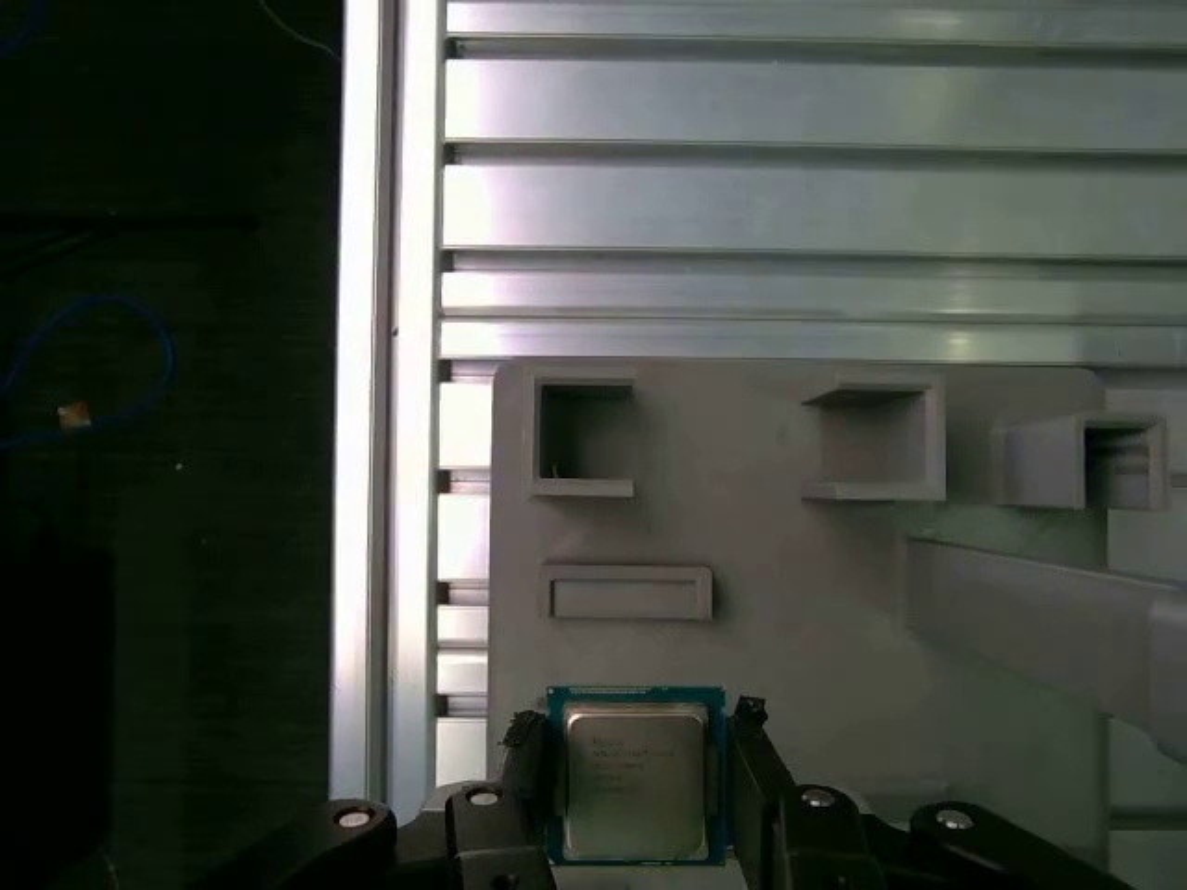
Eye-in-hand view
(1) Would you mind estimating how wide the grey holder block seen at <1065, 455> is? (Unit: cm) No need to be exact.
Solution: Somewhere near 3 cm.
